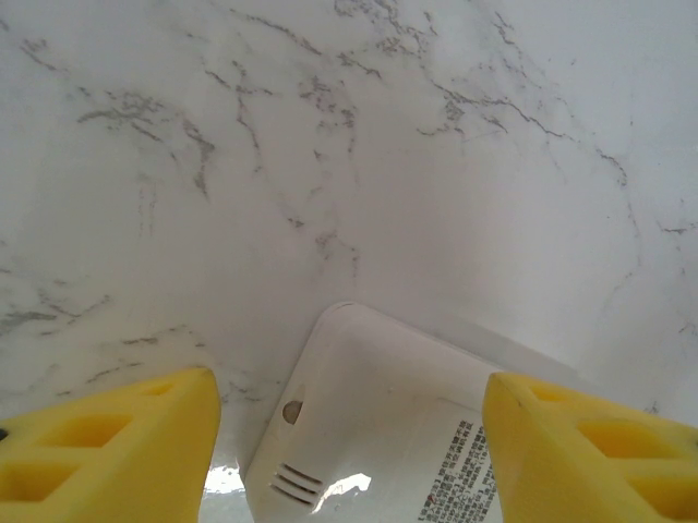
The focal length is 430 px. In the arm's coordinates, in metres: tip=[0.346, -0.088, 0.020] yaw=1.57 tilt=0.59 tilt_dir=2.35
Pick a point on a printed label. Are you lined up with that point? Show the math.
Printed label: at (464, 469)
Going straight down, the gripper lands at: (351, 392)
Gap right in the image: about 0.026 m
Gap up in the image: about -0.021 m
Image right, in the arm's axes = (cos(yaw), sin(yaw)) = (cos(1.57), sin(1.57)) = (0.001, 1.000)
Image up, in the arm's axes = (-sin(yaw), cos(yaw)) = (-1.000, 0.001)
Move = gap right * image right + gap up * image up = 0.026 * (0.001, 1.000) + (-0.021) * (-1.000, 0.001) = (0.021, 0.026) m
Target = tip + move = (0.346, -0.088) + (0.021, 0.026) = (0.367, -0.062) m
Distance to move = sqrt(0.021^2 + 0.026^2) = 0.033 m
Lined up (within 0.02 m)? 0.033 >= 0.02, so no
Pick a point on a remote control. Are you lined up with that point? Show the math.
Remote control: at (370, 425)
Going straight down, the gripper lands at: (351, 392)
Gap right in the image: about 0.002 m
Gap up in the image: about -0.006 m
Image right, in the arm's axes = (cos(yaw), sin(yaw)) = (cos(1.57), sin(1.57)) = (0.001, 1.000)
Image up, in the arm's axes = (-sin(yaw), cos(yaw)) = (-1.000, 0.001)
Move = gap right * image right + gap up * image up = 0.002 * (0.001, 1.000) + (-0.006) * (-1.000, 0.001) = (0.006, 0.002) m
Target = tip + move = (0.346, -0.088) + (0.006, 0.002) = (0.352, -0.086) m
Distance to move = sqrt(0.006^2 + 0.002^2) = 0.006 m
Lined up (within 0.02 m)? 0.006 < 0.02, so yes
